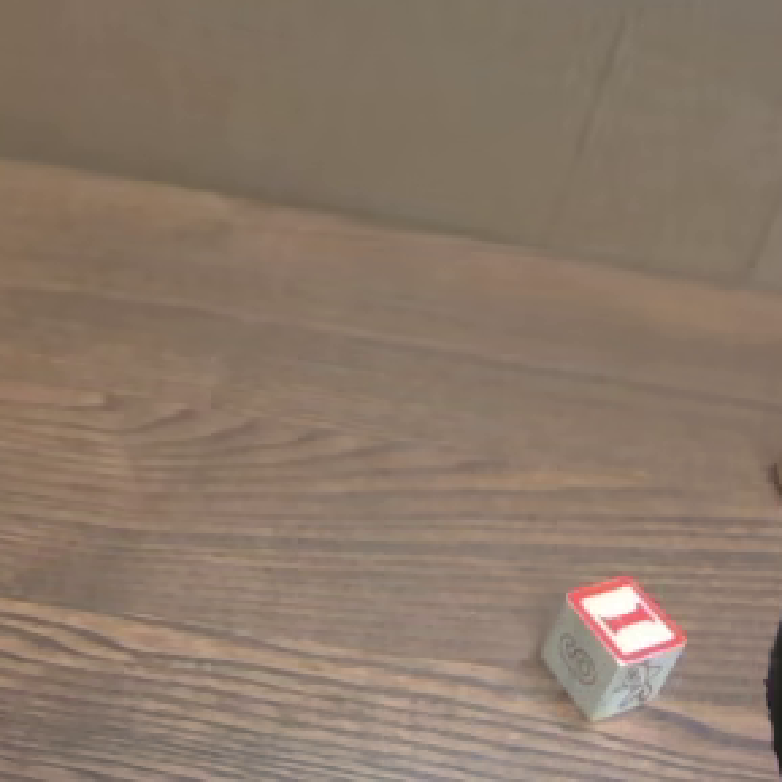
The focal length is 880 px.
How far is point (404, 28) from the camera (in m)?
0.564
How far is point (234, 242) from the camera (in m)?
0.557
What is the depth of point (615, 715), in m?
0.292
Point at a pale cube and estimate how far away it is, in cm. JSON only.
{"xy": [612, 645], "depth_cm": 27.9}
